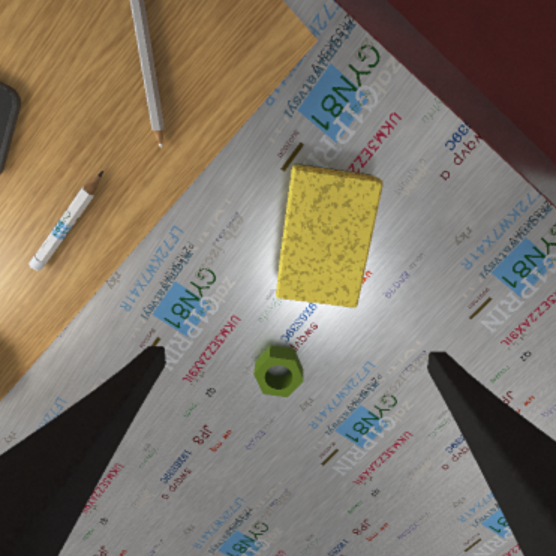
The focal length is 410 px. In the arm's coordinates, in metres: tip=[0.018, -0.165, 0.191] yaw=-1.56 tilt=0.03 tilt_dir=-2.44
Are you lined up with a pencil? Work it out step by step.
Pencil: at (147, 66)
Going straight down, the gripper lands at: (293, 242)
Gap right in the image ≈ -0.102 m
Gap up in the image ≈ 0.116 m
Image right, in the arm's axes = (cos(yaw), sin(yaw)) = (cos(-1.56), sin(-1.56)) = (0.011, -1.000)
Image up, in the arm's axes = (-sin(yaw), cos(yaw)) = (1.000, 0.011)
Move = gap right × image right + gap up × image up = -0.102 × (0.011, -1.000) + 0.116 × (1.000, 0.011) = (0.115, 0.103) m
Goal = tip + move = (0.018, -0.165) + (0.115, 0.103) = (0.133, -0.062) m
Distance to move = √(0.115² + 0.103²) = 0.154 m
Lined up (within 0.02 m)? 0.154 ≥ 0.02, so no
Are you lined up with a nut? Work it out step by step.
Nut: at (273, 381)
Going straight down, the gripper lands at: (293, 242)
Gap right in the image ≈ -0.016 m
Gap up in the image ≈ -0.137 m
Image right, in the arm's axes = (cos(yaw), sin(yaw)) = (cos(-1.56), sin(-1.56)) = (0.011, -1.000)
Image up, in the arm's axes = (-sin(yaw), cos(yaw)) = (1.000, 0.011)
Move = gap right × image right + gap up × image up = -0.016 × (0.011, -1.000) + (-0.137) × (1.000, 0.011) = (-0.137, 0.014) m
Goal = tip + move = (0.018, -0.165) + (-0.137, 0.014) = (-0.119, -0.151) m
Distance to move = √((-0.137)² + 0.014²) = 0.138 m
Lined up (within 0.02 m)? 0.138 ≥ 0.02, so no
